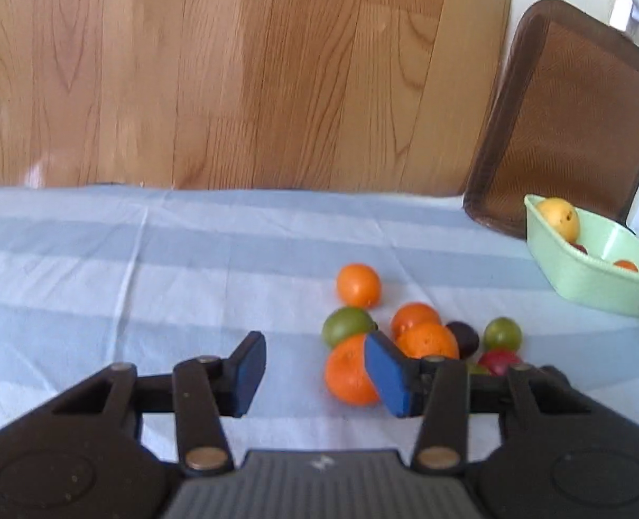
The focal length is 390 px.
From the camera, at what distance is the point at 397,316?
0.24 m

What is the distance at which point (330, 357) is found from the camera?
0.661 feet

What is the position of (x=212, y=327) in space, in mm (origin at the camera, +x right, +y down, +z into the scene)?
(-66, 42, 235)

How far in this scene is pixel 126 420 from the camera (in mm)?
71

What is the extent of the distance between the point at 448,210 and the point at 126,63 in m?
0.42

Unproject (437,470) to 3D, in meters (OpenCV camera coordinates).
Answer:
(0.020, 0.036, 0.058)

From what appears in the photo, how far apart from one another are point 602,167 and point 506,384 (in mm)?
594

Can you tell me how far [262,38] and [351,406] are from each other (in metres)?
0.34

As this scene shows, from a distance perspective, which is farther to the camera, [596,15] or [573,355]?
[596,15]

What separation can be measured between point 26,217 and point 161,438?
271 mm

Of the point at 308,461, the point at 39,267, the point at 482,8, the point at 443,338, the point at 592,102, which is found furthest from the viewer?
the point at 592,102

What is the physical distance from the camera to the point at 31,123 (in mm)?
341

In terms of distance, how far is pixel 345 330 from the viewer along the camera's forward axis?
226 millimetres

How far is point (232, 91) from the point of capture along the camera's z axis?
1.237 feet

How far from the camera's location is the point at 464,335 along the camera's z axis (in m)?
0.24

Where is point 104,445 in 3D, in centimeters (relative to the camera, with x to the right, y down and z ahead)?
(-3.9, 3.4, 5.8)

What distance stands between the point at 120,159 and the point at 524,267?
44.9cm

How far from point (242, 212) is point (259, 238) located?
55 mm

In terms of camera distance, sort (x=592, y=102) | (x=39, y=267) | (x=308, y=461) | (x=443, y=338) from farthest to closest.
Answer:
(x=592, y=102), (x=39, y=267), (x=443, y=338), (x=308, y=461)

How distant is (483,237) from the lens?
42.2 cm

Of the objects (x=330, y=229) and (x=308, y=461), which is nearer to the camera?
(x=308, y=461)

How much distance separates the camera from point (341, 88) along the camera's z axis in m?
0.40

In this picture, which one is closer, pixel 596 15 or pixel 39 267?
pixel 39 267
